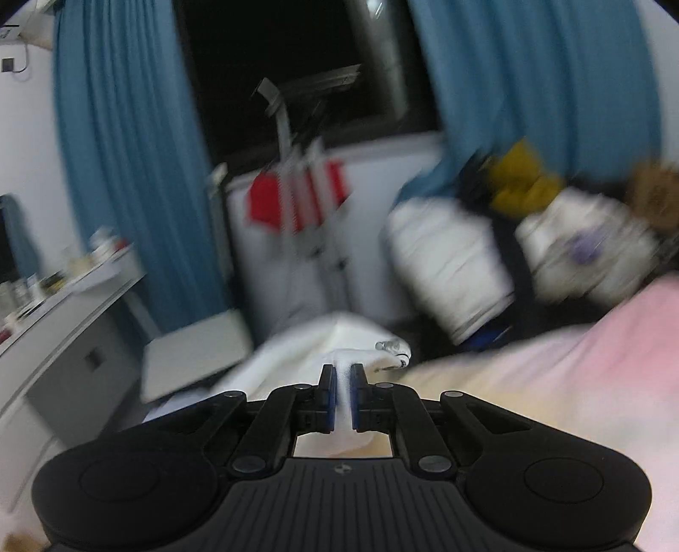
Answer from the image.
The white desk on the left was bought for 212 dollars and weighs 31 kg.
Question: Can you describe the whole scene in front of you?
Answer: My black gripper is in front of some white cloth, with pale bedding in soft pink and cream tones beside it. Behind that is a cluttered room with a white desk on the left, a stool, a stand by a dark window, and a pile of bags and fabric on the right. Long drapes hang on either side of the window.

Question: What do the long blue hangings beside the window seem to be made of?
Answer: They seem to be made of fabric.

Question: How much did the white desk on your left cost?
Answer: The white desk cost 212 dollars.

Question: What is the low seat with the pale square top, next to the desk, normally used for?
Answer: It is normally used for sitting on.

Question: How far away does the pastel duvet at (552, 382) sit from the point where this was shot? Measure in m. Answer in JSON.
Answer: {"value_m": 0.290}

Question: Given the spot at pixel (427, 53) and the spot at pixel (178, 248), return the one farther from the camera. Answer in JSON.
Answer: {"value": "spot at pixel (178, 248)"}

